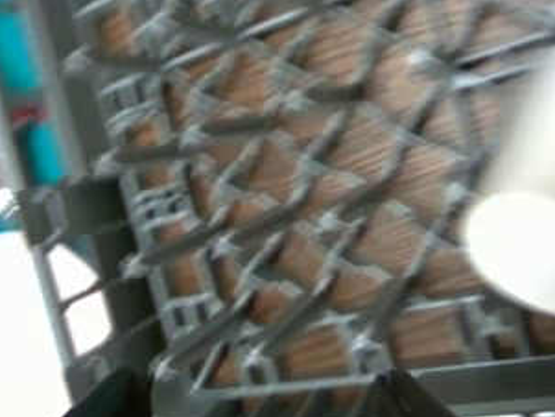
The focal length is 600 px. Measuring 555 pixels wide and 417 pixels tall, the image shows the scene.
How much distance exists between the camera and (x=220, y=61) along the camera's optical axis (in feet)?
1.125

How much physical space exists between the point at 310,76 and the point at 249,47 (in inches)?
1.57

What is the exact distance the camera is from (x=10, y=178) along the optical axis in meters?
0.305

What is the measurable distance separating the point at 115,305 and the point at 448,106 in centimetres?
21.6

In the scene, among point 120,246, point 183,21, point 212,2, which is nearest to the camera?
point 183,21

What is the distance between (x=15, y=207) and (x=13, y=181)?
1.4 cm

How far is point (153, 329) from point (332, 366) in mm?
113

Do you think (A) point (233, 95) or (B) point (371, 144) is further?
(A) point (233, 95)

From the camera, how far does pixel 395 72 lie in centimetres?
31.2

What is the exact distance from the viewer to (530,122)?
0.704 feet

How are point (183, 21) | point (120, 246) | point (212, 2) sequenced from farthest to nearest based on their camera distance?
point (120, 246) > point (212, 2) > point (183, 21)

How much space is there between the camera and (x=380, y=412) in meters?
0.092

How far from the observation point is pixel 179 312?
15.08 inches

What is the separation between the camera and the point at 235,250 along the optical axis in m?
0.360

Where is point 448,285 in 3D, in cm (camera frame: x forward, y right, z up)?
(31.8, 8.9, -4.0)

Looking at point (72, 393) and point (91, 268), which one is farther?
point (91, 268)

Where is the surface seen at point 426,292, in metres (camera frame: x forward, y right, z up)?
(0.324, 0.079, -0.044)

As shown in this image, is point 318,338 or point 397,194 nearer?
point 397,194

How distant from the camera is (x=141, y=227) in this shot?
37.8 centimetres

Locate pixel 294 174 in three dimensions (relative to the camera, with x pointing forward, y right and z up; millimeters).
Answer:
(342, 9, 20)

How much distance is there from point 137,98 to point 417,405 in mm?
323

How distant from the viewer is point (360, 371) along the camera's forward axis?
0.340 meters

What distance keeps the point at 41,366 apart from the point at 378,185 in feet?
0.975
